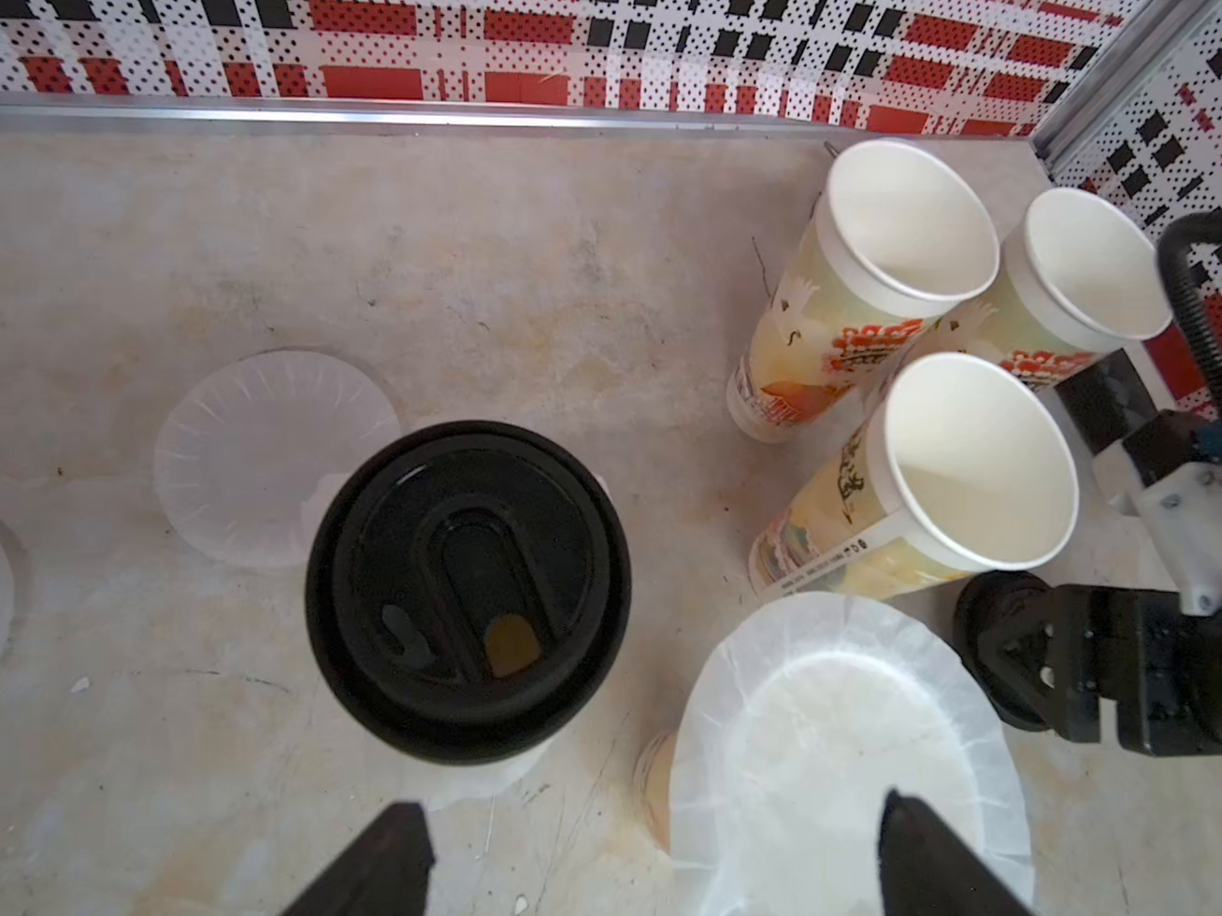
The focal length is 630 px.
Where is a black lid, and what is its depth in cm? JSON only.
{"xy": [467, 593], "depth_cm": 16.5}
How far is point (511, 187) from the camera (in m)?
0.456
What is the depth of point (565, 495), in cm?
17.9
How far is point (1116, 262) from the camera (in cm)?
33.5
